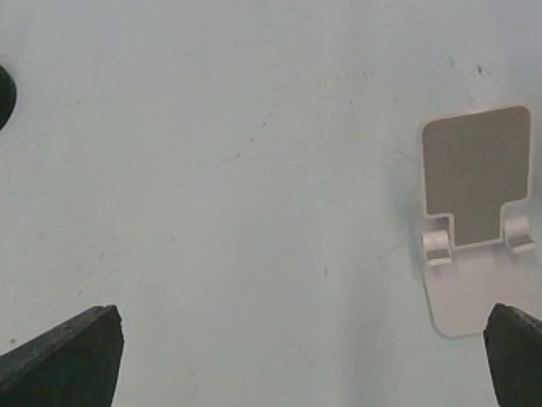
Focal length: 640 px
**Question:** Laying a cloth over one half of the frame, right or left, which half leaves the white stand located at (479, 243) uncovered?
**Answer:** Left.

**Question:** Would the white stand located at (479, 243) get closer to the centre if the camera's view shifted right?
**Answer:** Yes.

